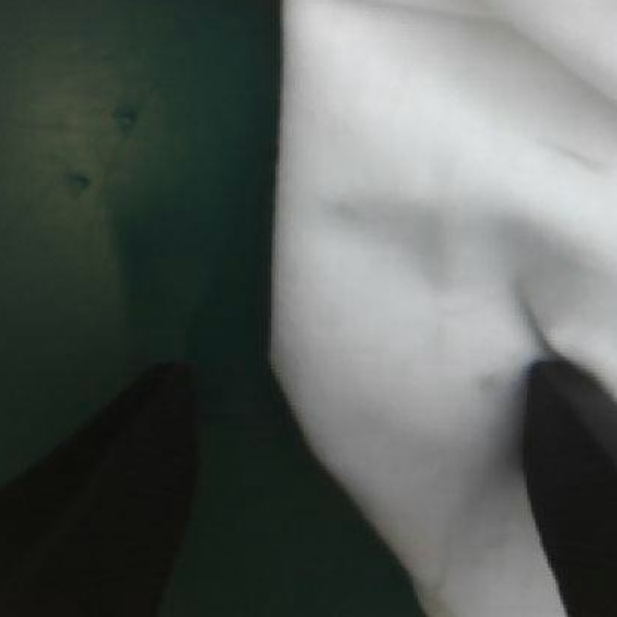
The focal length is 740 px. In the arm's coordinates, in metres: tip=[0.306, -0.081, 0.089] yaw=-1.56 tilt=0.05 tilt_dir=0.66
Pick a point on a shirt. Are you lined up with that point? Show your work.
Shirt: at (485, 198)
Going straight down, the gripper lands at: (369, 414)
Gap right in the image ≈ 0.017 m
Gap up in the image ≈ 0.036 m
Image right, in the arm's axes = (cos(yaw), sin(yaw)) = (cos(-1.56), sin(-1.56)) = (0.011, -1.000)
Image up, in the arm's axes = (-sin(yaw), cos(yaw)) = (1.000, 0.011)
Move = gap right × image right + gap up × image up = 0.017 × (0.011, -1.000) + 0.036 × (1.000, 0.011) = (0.036, -0.017) m
Target = tip + move = (0.306, -0.081) + (0.036, -0.017) = (0.342, -0.098) m
Length of the move = √(0.036² + (-0.017)²) = 0.040 m
Lined up (within 0.02 m)? 0.040 ≥ 0.02, so no
